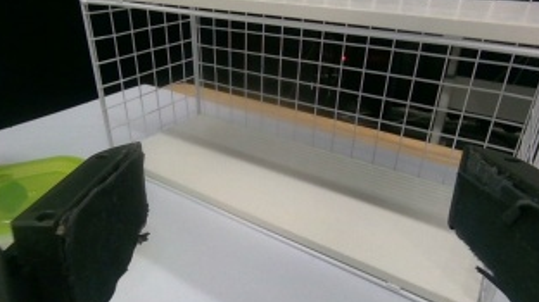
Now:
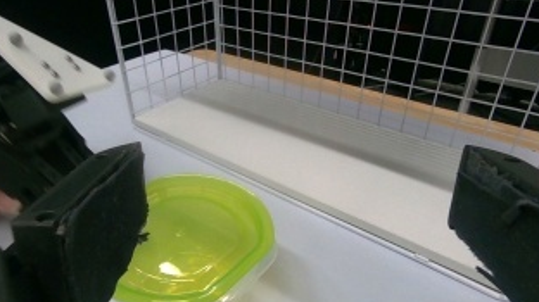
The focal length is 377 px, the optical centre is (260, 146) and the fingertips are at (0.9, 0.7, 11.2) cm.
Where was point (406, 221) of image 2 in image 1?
[379, 251]
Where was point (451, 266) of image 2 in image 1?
[422, 294]
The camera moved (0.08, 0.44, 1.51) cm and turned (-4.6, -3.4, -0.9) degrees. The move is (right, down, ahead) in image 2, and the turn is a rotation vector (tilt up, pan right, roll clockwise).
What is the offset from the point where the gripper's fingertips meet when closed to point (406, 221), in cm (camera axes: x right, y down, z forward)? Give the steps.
Same point in image 1: (379, 251)
Lens distortion: small
Without the rotation = (379, 251) rotated by (4.6, 3.4, 0.9) degrees = (400, 223)
Parallax in x = 400 − 406 = -6 px, too small to triangulate
Depth ≈ 29.0 cm
Right of the camera = (x − centre x) × depth / focal length = (406 − 260) × 29.0 / 377 = 11.2 cm
Down from the camera = (y − centre y) × depth / focal length = (221 − 146) × 29.0 / 377 = 5.8 cm
Offset = (right, down, depth) − fingertips = (11.2, 5.8, 29.0) − (0.9, 0.7, 11.2) = (10.3, 5.1, 17.8) cm
Would closing now pinch that exact spot? no
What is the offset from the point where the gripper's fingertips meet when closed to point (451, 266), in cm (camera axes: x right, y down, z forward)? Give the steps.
Same point in image 1: (422, 294)
Lens distortion: small
Without the rotation = (422, 294) rotated by (4.6, 3.4, 0.9) degrees = (442, 266)
Parallax in x = 442 − 451 = -9 px, too small to triangulate
Depth ≈ 26.0 cm
Right of the camera ≈ 13.3 cm
Down from the camera ≈ 8.4 cm
Offset = (right, down, depth) − fingertips = (13.3, 8.4, 26.0) − (0.9, 0.7, 11.2) = (12.4, 7.7, 14.8) cm
Would closing now pinch that exact spot? no
